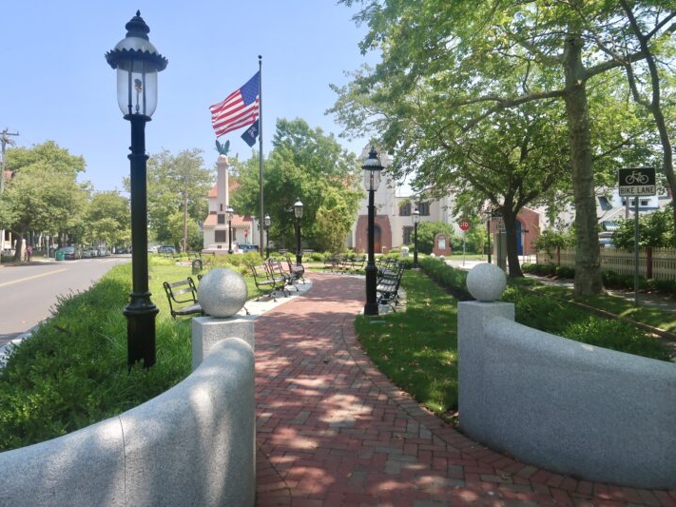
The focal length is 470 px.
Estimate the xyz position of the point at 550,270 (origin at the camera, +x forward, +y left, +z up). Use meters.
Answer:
(21.53, -9.76, -0.78)

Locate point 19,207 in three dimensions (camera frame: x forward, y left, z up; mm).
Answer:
(39703, 26318, 3778)

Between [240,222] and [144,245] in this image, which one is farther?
[240,222]

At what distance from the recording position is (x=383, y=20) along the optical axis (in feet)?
31.0

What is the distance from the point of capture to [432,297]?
1343cm

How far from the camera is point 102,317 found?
584 cm

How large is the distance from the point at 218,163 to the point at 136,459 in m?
50.6

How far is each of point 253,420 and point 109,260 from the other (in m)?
52.6

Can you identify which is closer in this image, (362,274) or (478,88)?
(478,88)

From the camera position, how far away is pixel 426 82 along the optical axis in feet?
44.2

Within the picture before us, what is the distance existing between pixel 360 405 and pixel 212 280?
2.38m

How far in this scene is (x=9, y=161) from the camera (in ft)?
191

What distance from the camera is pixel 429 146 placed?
16.0m

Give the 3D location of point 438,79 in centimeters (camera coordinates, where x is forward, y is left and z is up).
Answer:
(1213, -259, 447)

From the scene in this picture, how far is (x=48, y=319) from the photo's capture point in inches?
231

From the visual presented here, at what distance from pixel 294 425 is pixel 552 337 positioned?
7.90 ft

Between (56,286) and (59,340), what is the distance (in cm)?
1620

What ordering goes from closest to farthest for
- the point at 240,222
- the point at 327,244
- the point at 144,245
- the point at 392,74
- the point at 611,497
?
the point at 611,497 → the point at 144,245 → the point at 392,74 → the point at 327,244 → the point at 240,222

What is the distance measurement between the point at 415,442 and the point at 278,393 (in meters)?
1.88

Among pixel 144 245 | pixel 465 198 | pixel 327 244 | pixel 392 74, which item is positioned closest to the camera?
pixel 144 245

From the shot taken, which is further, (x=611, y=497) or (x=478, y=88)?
(x=478, y=88)

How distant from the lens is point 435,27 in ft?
30.4

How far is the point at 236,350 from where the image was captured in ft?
9.77
